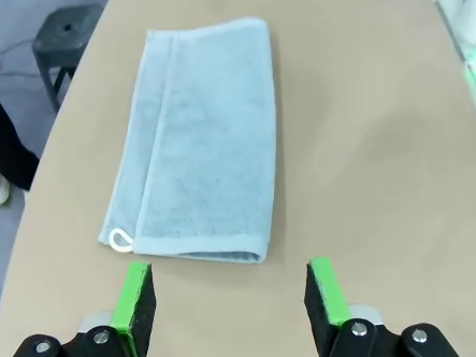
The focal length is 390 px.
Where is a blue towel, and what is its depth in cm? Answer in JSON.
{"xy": [193, 187], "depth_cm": 43.9}
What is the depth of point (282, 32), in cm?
56.5
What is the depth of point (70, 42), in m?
1.28
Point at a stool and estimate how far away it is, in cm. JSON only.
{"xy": [62, 38], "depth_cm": 129.6}
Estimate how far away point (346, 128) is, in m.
0.47
